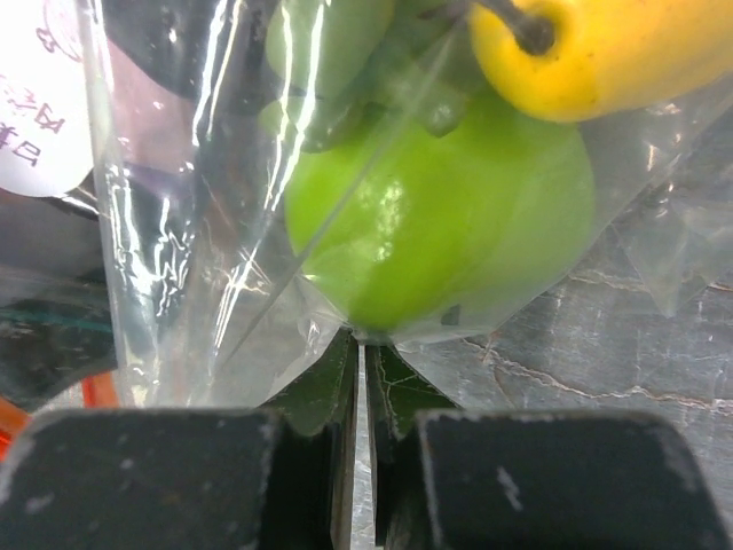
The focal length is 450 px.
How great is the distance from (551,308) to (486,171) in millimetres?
70

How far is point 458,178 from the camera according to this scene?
4.28 inches

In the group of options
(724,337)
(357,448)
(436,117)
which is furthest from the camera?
(357,448)

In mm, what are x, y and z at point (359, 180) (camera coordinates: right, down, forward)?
(-2, -24, 111)

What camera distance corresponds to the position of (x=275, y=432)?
0.036 m

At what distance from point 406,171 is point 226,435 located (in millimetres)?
86

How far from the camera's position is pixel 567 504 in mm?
30

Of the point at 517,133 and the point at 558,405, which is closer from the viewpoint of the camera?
the point at 517,133

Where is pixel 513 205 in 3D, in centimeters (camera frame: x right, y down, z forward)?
(3.8, -1.8, 11.5)

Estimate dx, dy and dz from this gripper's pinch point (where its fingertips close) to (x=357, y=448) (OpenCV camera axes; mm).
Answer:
(-2, 56, 38)

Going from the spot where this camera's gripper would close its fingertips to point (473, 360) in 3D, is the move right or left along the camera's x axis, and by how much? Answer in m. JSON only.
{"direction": "right", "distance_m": 0.042}

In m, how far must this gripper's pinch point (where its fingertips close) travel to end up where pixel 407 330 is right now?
0.026

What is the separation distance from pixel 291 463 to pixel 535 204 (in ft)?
0.322

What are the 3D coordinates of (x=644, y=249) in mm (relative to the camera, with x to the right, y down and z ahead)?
(91, -9, 145)

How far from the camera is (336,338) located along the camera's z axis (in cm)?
12.5

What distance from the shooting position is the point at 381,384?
9.3cm

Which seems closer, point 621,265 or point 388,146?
point 388,146

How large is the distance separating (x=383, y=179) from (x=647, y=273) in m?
0.098

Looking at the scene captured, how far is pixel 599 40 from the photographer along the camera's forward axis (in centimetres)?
8.2

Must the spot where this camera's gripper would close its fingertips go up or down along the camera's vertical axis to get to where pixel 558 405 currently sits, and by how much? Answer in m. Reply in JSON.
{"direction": "down", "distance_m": 0.030}

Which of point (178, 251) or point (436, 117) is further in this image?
point (178, 251)

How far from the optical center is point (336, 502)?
2.56 inches

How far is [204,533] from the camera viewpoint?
2.9 centimetres

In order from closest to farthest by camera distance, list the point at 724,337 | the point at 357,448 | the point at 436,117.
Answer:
the point at 436,117 < the point at 724,337 < the point at 357,448

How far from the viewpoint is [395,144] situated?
0.109m
